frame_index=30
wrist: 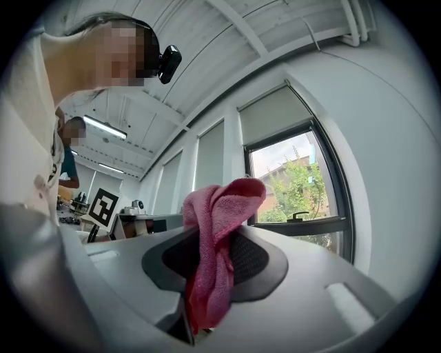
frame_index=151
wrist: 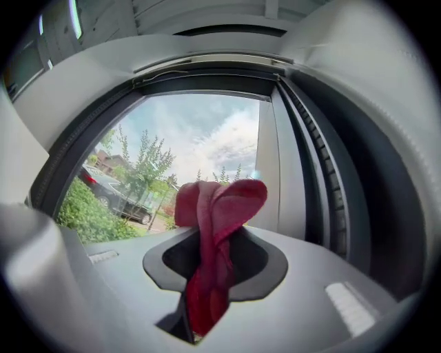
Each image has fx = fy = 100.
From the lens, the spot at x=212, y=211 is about 0.09 metres away.
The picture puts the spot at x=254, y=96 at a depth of 0.35 metres.
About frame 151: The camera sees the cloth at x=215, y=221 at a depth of 0.09 metres.
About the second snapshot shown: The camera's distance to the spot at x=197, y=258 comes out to 0.08 metres.
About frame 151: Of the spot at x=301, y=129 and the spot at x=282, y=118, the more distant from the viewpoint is the spot at x=282, y=118.
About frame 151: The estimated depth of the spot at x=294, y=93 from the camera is 0.14 metres.
